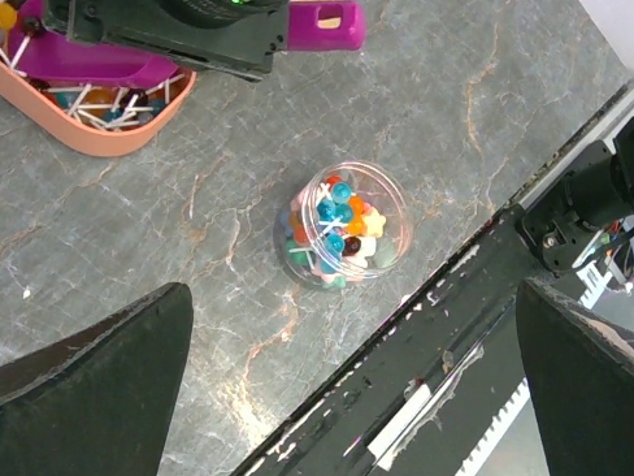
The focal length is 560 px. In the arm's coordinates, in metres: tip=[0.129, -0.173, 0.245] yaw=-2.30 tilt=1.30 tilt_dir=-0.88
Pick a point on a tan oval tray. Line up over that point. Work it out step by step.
Tan oval tray: pixel (95, 142)
Going straight down, the gripper lands at: (167, 381)
Offset right in the image ≈ -0.065 m
Offset up in the image ≈ 0.134 m
Image right, in the arm's axes = (cos(yaw), sin(yaw)) = (cos(-2.30), sin(-2.30)) = (-0.666, -0.746)
Image up, in the arm's axes = (-sin(yaw), cos(yaw)) = (0.746, -0.666)
Move = offset right × image right + offset up × image up = -0.065 × (-0.666, -0.746) + 0.134 × (0.746, -0.666) = (0.143, -0.041) m
Goal = tip + move = (0.129, -0.173) + (0.143, -0.041) = (0.272, -0.214) m
Distance to move = √(0.143² + (-0.041)²) = 0.149 m
Lined up to begin with (within 0.02 m)? 0.149 ≥ 0.02, so no
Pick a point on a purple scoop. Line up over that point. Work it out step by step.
Purple scoop: pixel (56, 60)
Going straight down, the gripper lands at: (167, 381)
Offset right in the image ≈ -0.094 m
Offset up in the image ≈ 0.175 m
Image right, in the arm's axes = (cos(yaw), sin(yaw)) = (cos(-2.30), sin(-2.30)) = (-0.666, -0.746)
Image up, in the arm's axes = (-sin(yaw), cos(yaw)) = (0.746, -0.666)
Move = offset right × image right + offset up × image up = -0.094 × (-0.666, -0.746) + 0.175 × (0.746, -0.666) = (0.193, -0.046) m
Goal = tip + move = (0.129, -0.173) + (0.193, -0.046) = (0.322, -0.219) m
Distance to move = √(0.193² + (-0.046)²) = 0.198 m
Lined up to begin with (within 0.02 m)? 0.198 ≥ 0.02, so no
